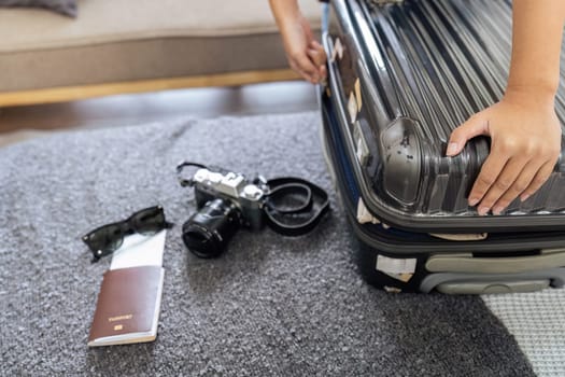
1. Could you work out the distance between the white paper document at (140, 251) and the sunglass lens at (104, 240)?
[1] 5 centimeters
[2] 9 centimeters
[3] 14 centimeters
1
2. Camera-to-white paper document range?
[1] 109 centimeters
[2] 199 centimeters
1
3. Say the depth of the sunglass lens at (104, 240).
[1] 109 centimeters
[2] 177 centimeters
1
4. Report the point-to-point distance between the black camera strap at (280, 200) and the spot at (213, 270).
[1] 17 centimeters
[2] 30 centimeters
1
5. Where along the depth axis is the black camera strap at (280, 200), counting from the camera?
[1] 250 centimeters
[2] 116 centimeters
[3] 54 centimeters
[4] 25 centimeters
2
